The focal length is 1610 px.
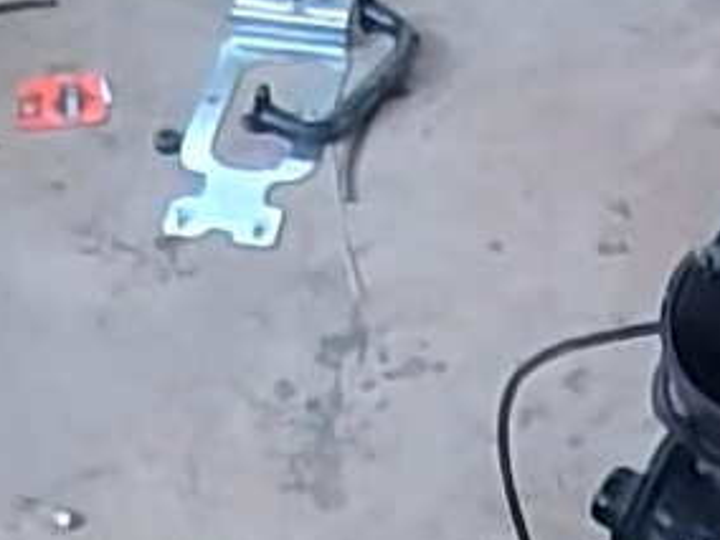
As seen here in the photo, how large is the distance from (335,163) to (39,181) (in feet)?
0.696

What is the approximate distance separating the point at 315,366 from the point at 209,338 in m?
0.075

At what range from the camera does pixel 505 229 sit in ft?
3.628

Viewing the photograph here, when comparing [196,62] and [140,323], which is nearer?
[140,323]

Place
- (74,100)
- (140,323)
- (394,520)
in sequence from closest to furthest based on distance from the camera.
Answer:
(394,520) < (140,323) < (74,100)

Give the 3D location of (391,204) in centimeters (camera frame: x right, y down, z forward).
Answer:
(2.2, -4.6, 112.0)

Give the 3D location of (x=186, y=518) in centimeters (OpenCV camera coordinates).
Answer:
(-10.2, 14.6, 96.1)

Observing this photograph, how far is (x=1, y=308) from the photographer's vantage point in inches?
42.32

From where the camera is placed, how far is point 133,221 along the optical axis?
111.6 centimetres

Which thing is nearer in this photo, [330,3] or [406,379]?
[406,379]

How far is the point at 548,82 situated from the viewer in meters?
1.227

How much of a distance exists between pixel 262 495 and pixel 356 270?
184mm

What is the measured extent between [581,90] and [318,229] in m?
0.251

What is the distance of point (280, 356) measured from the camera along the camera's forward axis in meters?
1.044

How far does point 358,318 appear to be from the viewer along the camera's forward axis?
105.7 centimetres

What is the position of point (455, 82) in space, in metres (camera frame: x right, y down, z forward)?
(0.072, -0.142, 1.212)

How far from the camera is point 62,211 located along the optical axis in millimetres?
1132

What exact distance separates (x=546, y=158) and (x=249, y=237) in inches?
8.88

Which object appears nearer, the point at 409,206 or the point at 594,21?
the point at 409,206

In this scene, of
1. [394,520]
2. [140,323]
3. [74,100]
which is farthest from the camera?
[74,100]

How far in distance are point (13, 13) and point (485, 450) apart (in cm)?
53.1

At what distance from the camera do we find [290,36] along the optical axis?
121.2 cm

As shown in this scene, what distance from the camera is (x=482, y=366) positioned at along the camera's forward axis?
1.021 m
